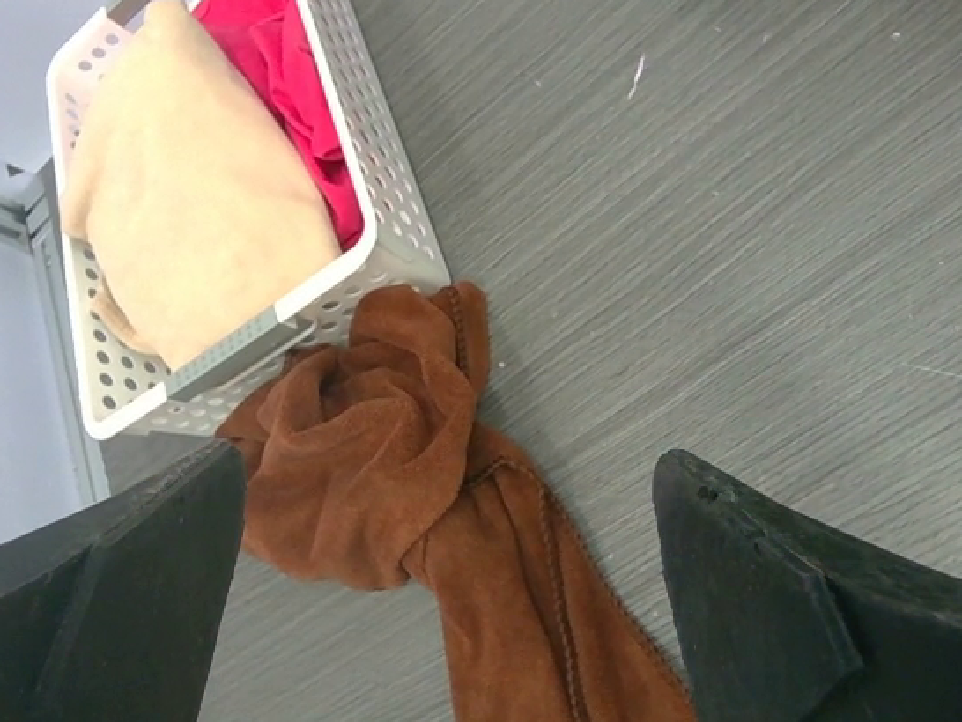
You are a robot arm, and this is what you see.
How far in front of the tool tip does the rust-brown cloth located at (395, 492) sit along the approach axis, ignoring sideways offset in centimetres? Only counting the approach direction, the rust-brown cloth is forward of the fingertip plane by 8.3 cm.
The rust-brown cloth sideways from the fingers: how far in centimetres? Measured left/right from the fingertips, the rust-brown cloth sits 2.4 cm left.
